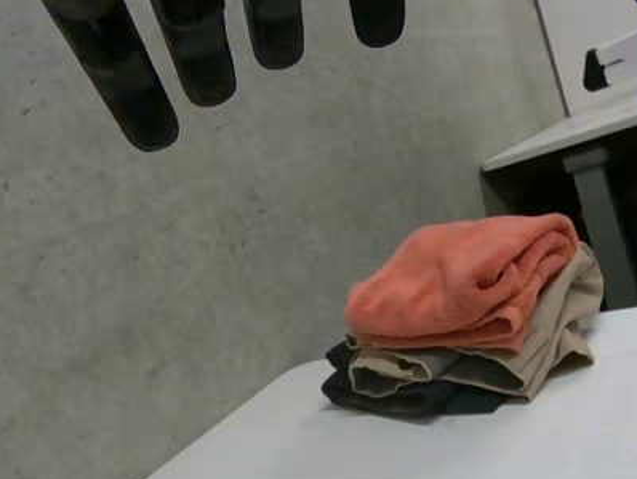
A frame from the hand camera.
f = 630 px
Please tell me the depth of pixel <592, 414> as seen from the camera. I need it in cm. 49.3 cm.
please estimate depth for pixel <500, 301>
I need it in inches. 21.2 in.
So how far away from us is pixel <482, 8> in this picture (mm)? 2061 mm.
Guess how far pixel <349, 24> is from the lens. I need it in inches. 54.1 in.
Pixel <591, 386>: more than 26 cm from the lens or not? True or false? True.
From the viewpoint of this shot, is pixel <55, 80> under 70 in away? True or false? True.
